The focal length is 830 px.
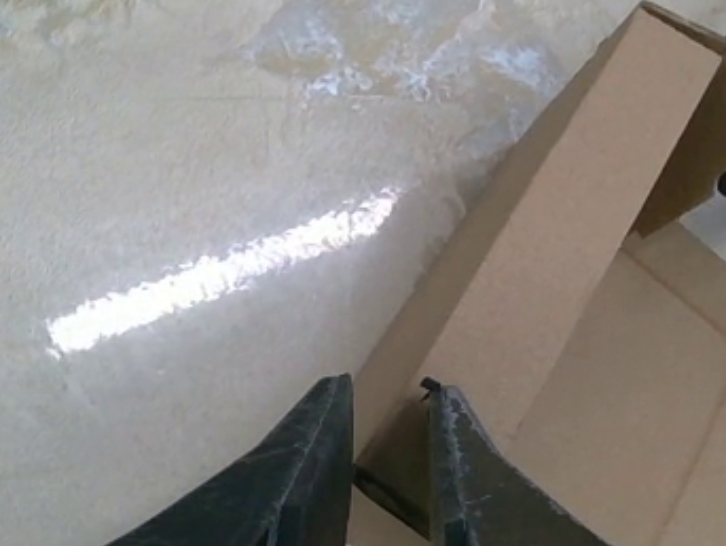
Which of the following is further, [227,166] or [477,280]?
[227,166]

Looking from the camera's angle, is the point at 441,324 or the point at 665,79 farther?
the point at 665,79

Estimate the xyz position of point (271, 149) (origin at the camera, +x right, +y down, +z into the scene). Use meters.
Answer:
(-0.026, -0.035, 0.239)

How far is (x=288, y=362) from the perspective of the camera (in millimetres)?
228

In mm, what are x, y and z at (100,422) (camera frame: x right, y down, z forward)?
(-65, 37, 210)

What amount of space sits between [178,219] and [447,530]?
0.161 m

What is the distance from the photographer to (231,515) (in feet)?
0.288

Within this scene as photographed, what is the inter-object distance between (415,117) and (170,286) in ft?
0.300

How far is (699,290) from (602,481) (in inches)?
3.03

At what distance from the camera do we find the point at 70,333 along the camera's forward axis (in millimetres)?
213

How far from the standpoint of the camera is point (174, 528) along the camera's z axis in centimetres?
8.5

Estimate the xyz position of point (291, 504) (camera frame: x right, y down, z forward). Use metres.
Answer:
(-0.008, 0.025, 0.090)

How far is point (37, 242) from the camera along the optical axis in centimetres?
21.5

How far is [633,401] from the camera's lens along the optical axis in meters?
0.258

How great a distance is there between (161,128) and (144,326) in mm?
55

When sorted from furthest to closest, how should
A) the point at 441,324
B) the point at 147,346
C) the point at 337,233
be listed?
the point at 337,233, the point at 147,346, the point at 441,324

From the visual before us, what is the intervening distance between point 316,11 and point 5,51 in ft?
0.288

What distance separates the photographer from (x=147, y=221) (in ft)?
0.735

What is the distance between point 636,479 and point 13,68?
214 millimetres

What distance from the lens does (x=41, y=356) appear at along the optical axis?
8.25 inches

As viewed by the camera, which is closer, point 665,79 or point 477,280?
point 477,280

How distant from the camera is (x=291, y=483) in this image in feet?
0.316

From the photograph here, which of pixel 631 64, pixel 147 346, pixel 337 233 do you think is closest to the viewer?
pixel 631 64
